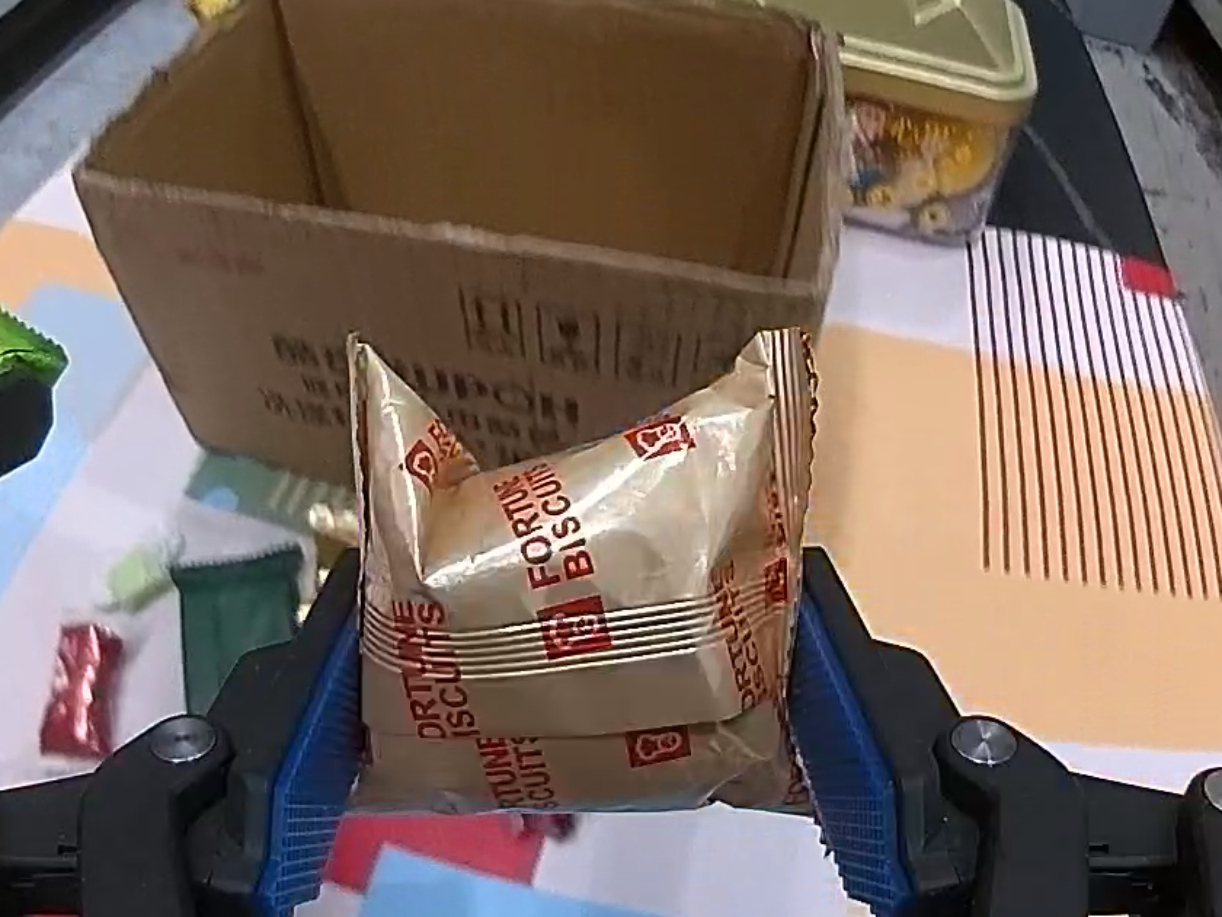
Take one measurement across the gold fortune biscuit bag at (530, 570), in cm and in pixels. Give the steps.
True size ≈ 4.9 cm
Edges: (363, 572), (799, 569)
Size in pixels = sqrt((799 - 363)^2 + (572 - 569)^2) = 436 px
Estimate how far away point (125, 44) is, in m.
1.49
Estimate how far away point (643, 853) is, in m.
0.25
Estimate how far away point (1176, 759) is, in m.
0.26
